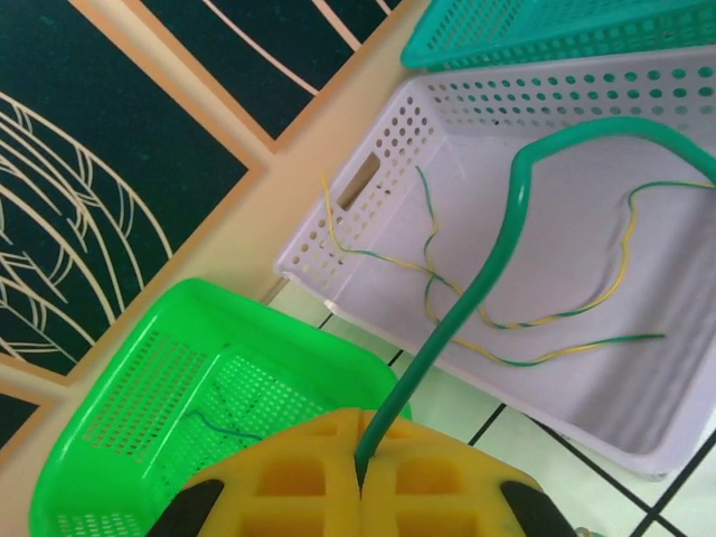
Distance from camera to pixel column 223, row 384: does it exceed 0.8 m? Return a boolean.
Answer:
False
Compute the depth of the green basket at column 123, row 414 in camera coordinates. Answer in metres.
Answer:
0.473 m.
Which of pixel column 377, row 256 and pixel column 468, row 392 is the camera farther from?
Answer:
Pixel column 377, row 256 is more distant.
Looking at this photo, would you say pixel column 143, row 197 is nearer to the camera than pixel column 25, row 509? Return a boolean.
Answer:
True
